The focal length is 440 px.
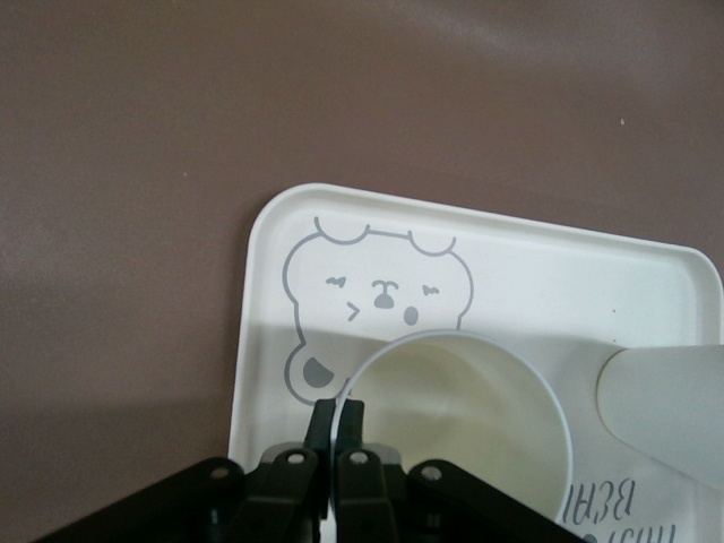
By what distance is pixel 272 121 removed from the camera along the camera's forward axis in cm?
21.2

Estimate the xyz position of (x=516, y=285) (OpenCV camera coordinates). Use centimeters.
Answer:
(8.5, 0.5, 24.7)

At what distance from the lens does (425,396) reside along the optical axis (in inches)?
8.26

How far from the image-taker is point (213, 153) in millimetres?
202

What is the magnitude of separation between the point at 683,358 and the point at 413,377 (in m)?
0.140

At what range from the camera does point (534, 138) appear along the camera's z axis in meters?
0.264

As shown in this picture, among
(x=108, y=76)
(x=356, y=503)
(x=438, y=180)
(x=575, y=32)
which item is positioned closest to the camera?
(x=356, y=503)

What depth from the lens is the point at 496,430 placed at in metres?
0.185

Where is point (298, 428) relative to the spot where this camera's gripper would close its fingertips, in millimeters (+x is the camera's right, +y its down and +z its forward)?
(-21, 8, 38)

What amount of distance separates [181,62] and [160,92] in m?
0.018

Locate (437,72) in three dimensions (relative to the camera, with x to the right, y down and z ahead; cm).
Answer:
(4.0, -11.4, 24.5)

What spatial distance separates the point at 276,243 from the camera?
0.205 m

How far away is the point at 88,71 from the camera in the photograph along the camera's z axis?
18.8 cm

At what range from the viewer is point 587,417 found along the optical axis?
0.258m

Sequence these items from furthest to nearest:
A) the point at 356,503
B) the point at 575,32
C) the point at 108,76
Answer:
the point at 575,32 > the point at 108,76 > the point at 356,503

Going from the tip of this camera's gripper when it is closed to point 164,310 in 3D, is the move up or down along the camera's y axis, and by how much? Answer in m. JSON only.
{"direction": "up", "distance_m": 0.047}

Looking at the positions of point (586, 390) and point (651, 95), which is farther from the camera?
point (651, 95)

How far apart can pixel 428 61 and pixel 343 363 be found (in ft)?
0.562

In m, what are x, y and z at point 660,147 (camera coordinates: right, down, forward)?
(0.203, -0.089, 0.300)

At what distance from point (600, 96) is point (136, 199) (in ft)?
0.929

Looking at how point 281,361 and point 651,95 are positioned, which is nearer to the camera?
point 281,361

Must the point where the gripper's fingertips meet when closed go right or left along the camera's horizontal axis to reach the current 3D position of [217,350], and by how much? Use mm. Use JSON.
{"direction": "left", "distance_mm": 56}

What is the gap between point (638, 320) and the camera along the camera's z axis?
10.84 inches

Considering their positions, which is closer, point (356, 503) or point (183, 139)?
point (356, 503)

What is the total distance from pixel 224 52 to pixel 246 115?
32 millimetres

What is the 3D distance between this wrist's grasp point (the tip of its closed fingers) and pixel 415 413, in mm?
58

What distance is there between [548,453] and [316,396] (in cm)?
10.2
